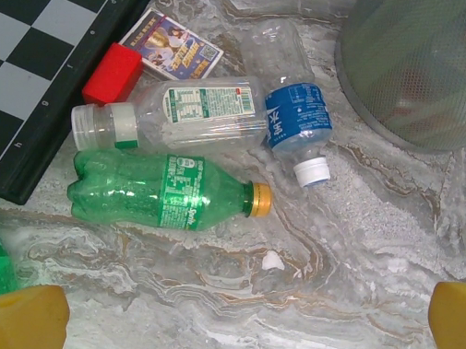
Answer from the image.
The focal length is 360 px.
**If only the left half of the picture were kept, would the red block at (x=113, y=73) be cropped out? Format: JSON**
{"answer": "no"}

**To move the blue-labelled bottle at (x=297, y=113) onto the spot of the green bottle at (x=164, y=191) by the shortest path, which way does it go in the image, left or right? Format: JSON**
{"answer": "left"}

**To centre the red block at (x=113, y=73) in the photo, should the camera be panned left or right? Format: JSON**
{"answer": "left"}

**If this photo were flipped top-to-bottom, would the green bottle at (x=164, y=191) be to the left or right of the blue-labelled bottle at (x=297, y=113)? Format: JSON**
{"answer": "left"}

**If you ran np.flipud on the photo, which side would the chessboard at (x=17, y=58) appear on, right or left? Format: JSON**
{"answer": "left"}

